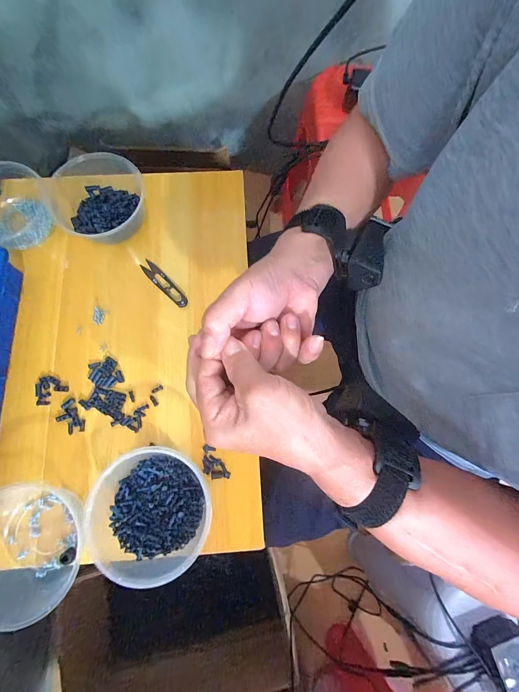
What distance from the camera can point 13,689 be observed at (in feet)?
2.408

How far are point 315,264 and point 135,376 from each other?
30.1 cm

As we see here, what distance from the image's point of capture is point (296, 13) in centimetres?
58.4

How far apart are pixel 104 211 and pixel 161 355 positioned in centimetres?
23.2

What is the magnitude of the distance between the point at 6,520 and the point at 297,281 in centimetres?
44.7

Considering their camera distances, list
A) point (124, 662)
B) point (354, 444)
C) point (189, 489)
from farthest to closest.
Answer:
1. point (124, 662)
2. point (189, 489)
3. point (354, 444)

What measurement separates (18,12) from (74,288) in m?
0.524

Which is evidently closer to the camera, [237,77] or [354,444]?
[354,444]

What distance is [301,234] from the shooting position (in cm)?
25.4

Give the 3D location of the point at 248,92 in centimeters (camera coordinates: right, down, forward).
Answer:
(-3.1, -68.1, 75.6)

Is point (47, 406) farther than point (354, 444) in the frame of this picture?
Yes

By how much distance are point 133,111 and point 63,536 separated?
979mm

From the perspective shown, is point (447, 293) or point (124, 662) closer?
point (447, 293)

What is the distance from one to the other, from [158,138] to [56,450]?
0.849 metres

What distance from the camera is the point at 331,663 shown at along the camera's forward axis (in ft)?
2.465

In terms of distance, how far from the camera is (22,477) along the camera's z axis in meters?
0.384

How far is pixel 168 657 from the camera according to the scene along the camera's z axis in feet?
2.224

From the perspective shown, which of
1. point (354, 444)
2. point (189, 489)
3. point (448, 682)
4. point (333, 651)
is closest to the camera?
point (354, 444)

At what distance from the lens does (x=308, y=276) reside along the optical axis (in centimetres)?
25.4

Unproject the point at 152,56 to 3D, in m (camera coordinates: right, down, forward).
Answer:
(-0.233, -0.631, 0.612)

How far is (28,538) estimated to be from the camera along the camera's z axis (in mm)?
359

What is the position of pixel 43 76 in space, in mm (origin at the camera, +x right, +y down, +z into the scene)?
(-480, -600, 626)

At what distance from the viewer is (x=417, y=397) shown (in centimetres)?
27.4
